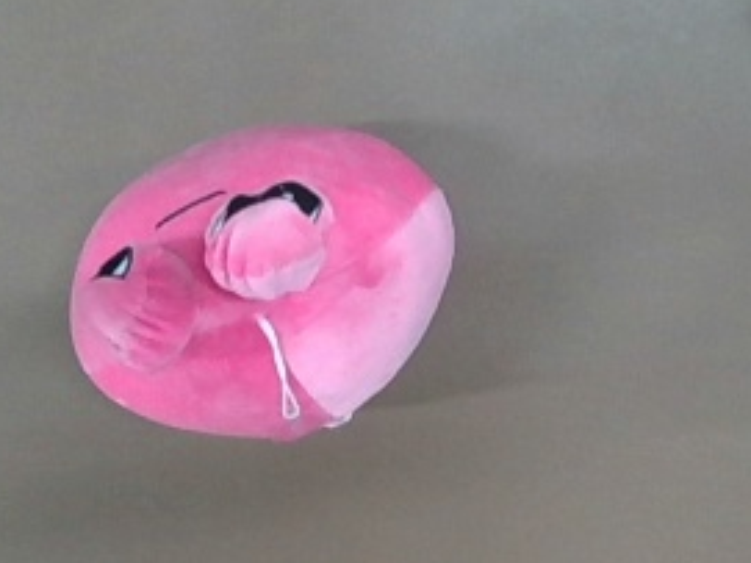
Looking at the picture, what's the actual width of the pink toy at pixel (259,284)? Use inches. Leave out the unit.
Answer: 6.5
